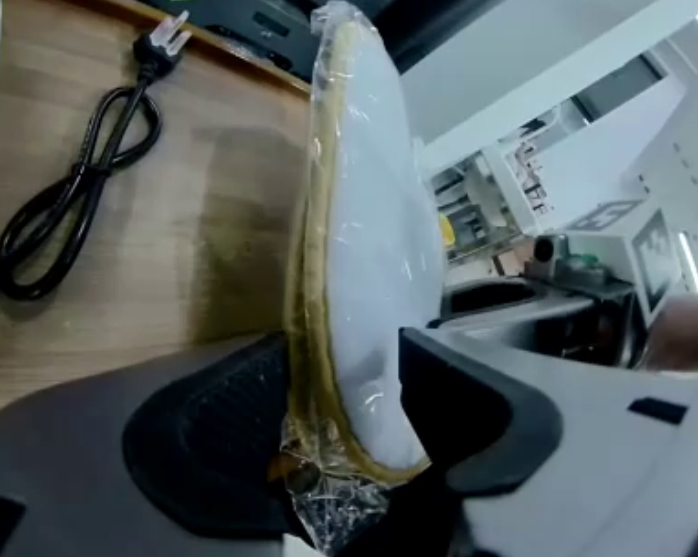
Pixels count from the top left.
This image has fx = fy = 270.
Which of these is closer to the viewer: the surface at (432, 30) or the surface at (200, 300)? the surface at (200, 300)
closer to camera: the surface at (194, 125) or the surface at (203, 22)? the surface at (194, 125)
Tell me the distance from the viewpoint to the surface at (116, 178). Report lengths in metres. 0.112 m
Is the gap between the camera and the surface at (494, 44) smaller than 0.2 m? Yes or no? no
